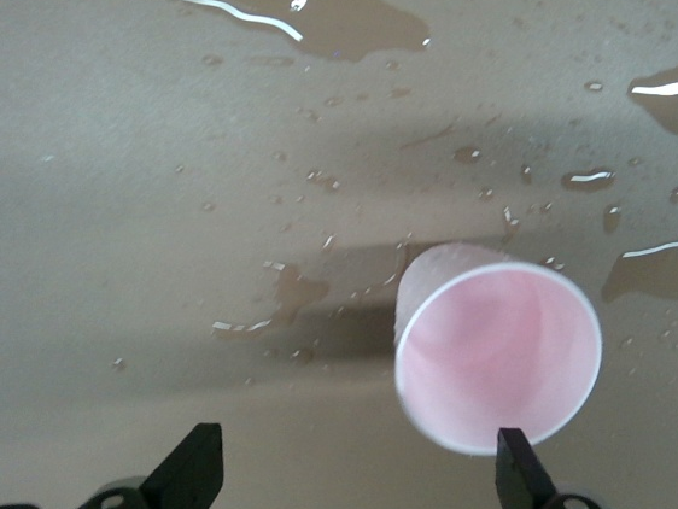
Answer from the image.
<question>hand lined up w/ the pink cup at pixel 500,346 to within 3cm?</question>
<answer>No.</answer>
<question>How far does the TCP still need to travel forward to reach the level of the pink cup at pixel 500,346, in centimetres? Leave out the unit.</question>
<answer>7.6</answer>
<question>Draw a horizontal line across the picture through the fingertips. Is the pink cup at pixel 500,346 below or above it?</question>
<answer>Above.</answer>
